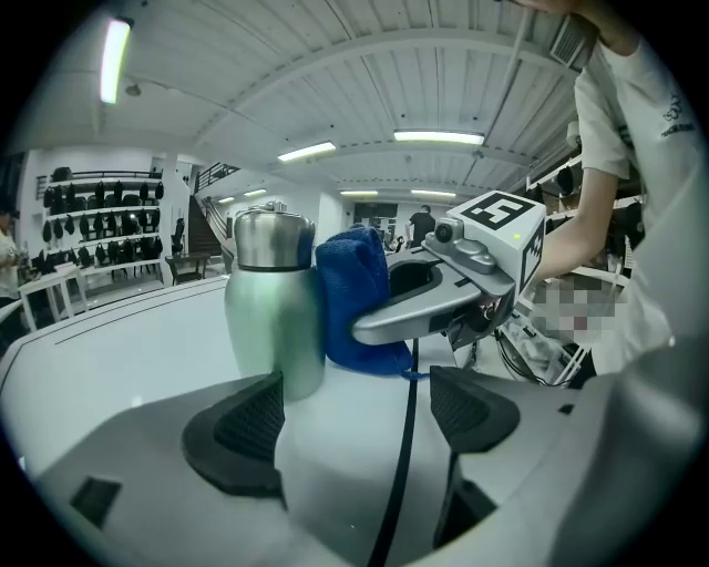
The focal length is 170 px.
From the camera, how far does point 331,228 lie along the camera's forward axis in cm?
499.6

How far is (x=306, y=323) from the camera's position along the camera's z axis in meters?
0.108

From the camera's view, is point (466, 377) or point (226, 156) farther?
point (226, 156)

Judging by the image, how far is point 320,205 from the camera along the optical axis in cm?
430.1

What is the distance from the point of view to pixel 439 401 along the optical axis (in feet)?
0.252

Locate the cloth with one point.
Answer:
[355,298]

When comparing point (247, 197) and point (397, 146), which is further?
point (247, 197)

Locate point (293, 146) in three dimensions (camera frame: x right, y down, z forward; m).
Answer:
(-1.221, -2.740, 2.551)

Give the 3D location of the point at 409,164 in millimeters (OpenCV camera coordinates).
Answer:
(1142, -2639, 3000)

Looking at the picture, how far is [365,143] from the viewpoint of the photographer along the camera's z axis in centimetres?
246.0

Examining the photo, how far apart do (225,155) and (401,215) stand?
483.5cm

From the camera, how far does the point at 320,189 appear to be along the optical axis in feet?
13.531

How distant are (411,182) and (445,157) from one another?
152.8 centimetres

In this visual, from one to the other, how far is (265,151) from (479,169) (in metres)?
4.377

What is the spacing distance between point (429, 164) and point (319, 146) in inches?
87.90

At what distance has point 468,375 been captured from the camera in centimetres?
6.8

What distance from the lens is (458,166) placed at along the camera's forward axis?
2.624m

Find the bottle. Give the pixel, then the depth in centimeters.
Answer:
(273,310), 9.4 centimeters

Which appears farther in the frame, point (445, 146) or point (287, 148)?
point (287, 148)
